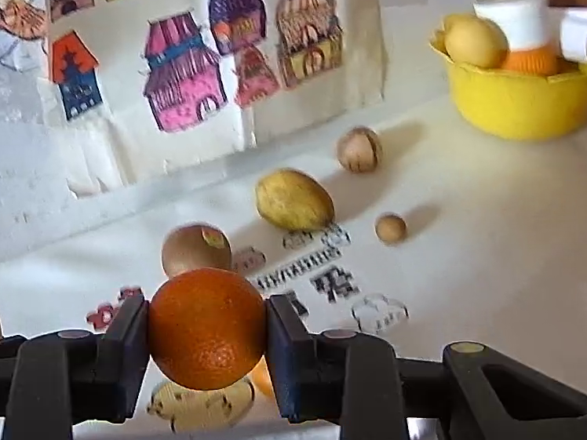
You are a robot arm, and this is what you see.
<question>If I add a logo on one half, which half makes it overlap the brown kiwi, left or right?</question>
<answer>Left</answer>
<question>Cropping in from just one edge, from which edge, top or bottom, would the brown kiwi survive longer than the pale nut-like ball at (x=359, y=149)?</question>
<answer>Top</answer>
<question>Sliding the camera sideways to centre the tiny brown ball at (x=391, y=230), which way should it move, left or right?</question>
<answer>Right</answer>
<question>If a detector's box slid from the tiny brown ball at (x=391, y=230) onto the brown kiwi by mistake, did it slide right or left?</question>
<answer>Left</answer>
